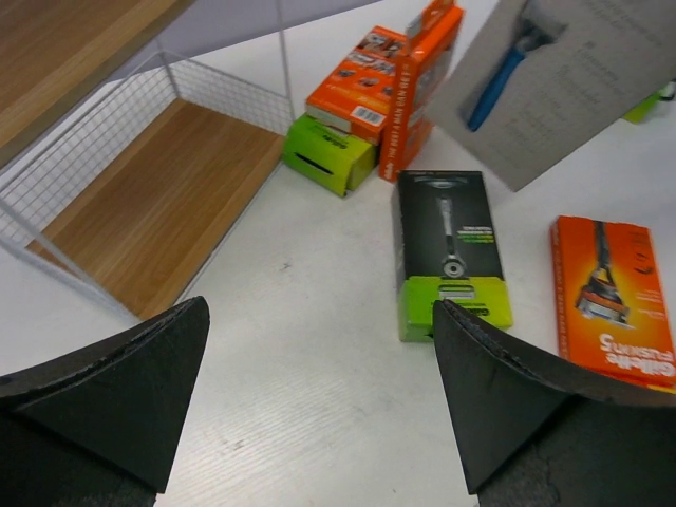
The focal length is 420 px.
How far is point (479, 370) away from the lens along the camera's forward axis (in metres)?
0.103

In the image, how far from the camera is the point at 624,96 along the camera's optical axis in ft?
0.810

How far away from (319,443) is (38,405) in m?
0.345

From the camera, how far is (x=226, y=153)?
0.530 meters

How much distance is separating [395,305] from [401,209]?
0.333 ft

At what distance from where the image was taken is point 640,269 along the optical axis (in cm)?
43.1

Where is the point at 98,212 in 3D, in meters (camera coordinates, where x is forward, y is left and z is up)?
(0.486, 0.280, 0.054)

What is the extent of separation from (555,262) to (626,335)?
100 millimetres

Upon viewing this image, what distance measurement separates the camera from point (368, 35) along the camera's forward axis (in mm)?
540

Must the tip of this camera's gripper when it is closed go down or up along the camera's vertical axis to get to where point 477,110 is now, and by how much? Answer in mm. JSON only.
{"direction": "up", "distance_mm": 121}

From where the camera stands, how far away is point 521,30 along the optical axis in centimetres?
25.5

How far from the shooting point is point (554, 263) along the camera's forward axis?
460mm

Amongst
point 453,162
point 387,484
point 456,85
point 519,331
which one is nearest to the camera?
point 456,85

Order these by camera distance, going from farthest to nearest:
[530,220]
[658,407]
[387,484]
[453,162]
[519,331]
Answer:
[453,162] → [530,220] → [519,331] → [387,484] → [658,407]

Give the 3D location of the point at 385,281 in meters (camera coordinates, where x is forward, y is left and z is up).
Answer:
(0.455, -0.054, -0.025)

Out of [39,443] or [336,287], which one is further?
[336,287]

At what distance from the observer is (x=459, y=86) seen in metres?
0.286

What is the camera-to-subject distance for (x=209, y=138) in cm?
54.2

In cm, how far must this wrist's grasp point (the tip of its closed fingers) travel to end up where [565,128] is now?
22.3

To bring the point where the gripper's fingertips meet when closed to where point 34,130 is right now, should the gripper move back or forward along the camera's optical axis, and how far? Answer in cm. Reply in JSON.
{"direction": "forward", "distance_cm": 8.4}

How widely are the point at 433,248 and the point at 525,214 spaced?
0.532 feet

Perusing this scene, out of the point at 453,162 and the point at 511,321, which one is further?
the point at 453,162

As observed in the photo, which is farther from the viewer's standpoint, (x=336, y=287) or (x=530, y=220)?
(x=530, y=220)

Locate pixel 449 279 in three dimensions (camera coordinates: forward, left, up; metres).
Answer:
(0.396, -0.108, -0.020)

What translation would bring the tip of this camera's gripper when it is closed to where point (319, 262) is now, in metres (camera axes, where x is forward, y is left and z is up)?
(0.317, 0.013, 0.012)

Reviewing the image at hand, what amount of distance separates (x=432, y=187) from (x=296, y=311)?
19.7 cm

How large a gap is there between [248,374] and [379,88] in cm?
35.3
